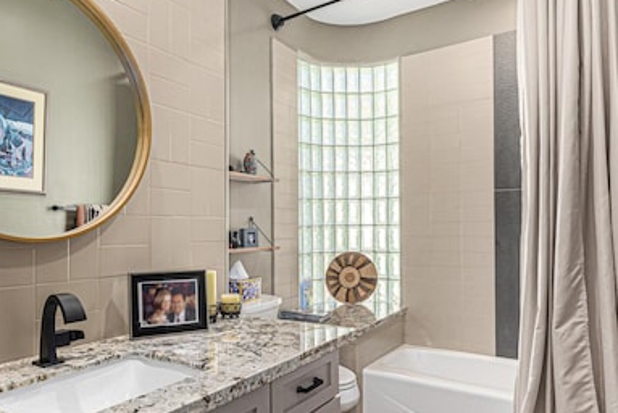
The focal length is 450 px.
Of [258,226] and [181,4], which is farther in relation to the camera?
[258,226]

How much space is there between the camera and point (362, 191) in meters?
3.41

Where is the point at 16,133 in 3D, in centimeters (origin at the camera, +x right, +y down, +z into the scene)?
(-75, -19, 112)

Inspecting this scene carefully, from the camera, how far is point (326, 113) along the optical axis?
3.41 meters

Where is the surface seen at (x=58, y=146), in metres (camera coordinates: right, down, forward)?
(-0.70, -0.17, 1.22)

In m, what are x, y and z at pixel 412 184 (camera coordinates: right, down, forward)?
(0.70, -0.14, 3.27)

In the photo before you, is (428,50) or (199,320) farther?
(428,50)

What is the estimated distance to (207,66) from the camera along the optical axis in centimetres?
177

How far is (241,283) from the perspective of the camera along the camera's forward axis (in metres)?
2.30

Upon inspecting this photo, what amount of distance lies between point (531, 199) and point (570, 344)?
25.3 inches

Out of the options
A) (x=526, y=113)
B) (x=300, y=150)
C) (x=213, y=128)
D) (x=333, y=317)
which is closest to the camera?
(x=213, y=128)

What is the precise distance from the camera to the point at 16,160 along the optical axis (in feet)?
3.66

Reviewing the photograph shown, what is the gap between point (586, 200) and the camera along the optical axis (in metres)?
2.08

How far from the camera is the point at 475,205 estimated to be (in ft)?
10.1

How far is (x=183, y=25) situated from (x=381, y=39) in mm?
2104

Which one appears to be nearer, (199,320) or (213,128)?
(199,320)

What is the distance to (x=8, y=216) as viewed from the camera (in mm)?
1080

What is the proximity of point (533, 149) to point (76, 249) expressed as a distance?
1952 mm

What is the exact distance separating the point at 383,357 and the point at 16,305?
2.32 m

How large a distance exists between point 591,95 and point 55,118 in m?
2.08

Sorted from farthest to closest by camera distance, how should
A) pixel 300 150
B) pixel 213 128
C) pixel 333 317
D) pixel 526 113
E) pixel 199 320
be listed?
pixel 300 150 > pixel 333 317 > pixel 526 113 > pixel 213 128 > pixel 199 320

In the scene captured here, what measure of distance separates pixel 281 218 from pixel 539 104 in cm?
153

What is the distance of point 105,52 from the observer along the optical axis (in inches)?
54.2
